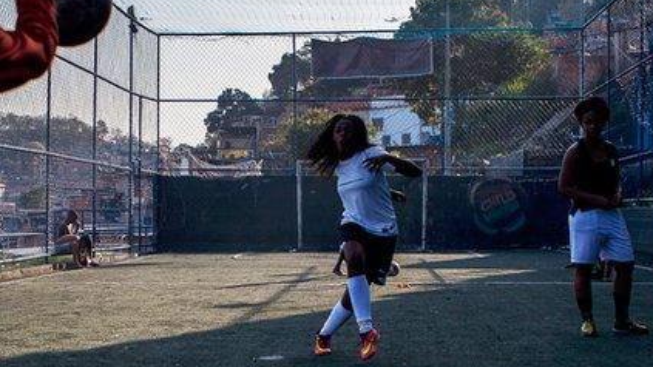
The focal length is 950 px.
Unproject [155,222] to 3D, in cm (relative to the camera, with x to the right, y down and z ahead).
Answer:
(-397, 91, 2173)

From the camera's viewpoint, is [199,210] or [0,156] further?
[199,210]

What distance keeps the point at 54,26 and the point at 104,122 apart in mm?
16020

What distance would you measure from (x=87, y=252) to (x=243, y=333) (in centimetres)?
932

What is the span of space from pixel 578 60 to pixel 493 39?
208 cm

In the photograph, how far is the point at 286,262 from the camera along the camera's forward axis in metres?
17.1

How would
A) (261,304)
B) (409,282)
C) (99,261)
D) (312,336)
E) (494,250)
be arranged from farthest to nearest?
(494,250)
(99,261)
(409,282)
(261,304)
(312,336)

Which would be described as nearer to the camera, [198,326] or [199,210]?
[198,326]

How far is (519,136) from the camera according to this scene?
2263 cm

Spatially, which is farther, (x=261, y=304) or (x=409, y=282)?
(x=409, y=282)

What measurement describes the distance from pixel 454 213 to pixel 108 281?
11375 mm

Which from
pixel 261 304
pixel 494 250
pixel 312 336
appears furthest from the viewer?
pixel 494 250

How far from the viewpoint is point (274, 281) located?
12.5 meters

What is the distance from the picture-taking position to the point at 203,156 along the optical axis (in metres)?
22.9

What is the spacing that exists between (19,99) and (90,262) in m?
3.95

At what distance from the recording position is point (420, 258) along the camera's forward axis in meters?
18.9

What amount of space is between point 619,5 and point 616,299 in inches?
497

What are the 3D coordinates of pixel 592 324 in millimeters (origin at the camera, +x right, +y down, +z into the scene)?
(1941, 1045, 7215)

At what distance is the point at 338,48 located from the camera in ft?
74.4

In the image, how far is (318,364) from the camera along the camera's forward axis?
233 inches

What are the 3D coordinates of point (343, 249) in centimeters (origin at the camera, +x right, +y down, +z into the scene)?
(11, 47, 676)

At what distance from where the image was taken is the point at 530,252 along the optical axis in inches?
832

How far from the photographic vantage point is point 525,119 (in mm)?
22514
